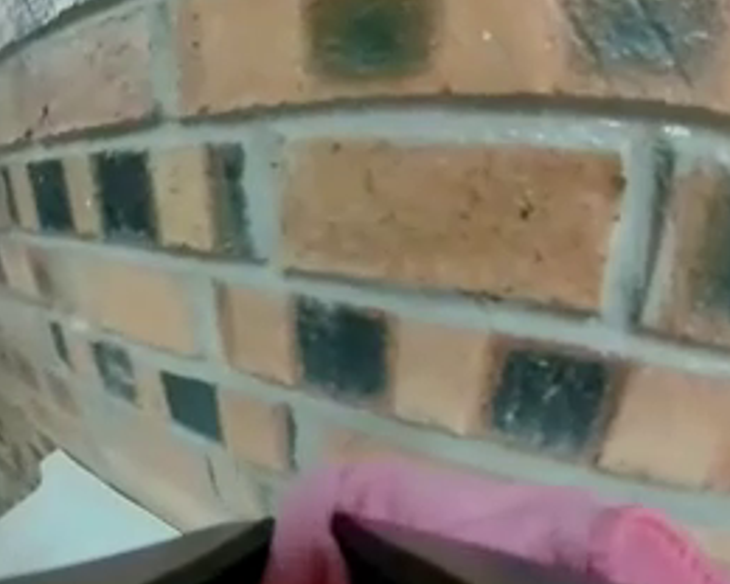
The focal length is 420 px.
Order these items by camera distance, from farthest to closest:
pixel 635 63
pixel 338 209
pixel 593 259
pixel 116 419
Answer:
pixel 116 419 → pixel 338 209 → pixel 593 259 → pixel 635 63

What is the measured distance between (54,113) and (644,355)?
27.9 cm

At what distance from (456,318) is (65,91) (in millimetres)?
212

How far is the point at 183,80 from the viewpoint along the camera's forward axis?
14.3 centimetres

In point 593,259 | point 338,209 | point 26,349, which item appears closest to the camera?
point 593,259

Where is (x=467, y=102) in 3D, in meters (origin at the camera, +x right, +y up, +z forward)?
(0.029, 0.052, 0.112)

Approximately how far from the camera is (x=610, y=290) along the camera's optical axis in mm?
116

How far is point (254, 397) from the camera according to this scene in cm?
19.6

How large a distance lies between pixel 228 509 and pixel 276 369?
0.469 feet

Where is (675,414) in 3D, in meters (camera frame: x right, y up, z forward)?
(0.100, -0.038, 0.120)

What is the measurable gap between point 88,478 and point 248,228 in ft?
1.266

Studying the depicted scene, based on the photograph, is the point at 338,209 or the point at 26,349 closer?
the point at 338,209

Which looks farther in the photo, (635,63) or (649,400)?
(649,400)

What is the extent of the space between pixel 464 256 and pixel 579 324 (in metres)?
0.040

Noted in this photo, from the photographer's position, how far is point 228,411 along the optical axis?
0.688 feet

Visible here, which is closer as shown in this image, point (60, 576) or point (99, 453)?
point (60, 576)

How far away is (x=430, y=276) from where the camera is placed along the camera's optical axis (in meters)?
0.137

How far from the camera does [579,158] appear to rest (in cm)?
10.7

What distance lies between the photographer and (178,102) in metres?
0.148

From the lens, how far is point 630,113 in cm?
9.8

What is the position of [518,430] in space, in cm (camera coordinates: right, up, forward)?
(5.5, -4.9, 14.6)

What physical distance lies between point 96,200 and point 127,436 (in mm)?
187

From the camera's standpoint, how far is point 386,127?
0.124m
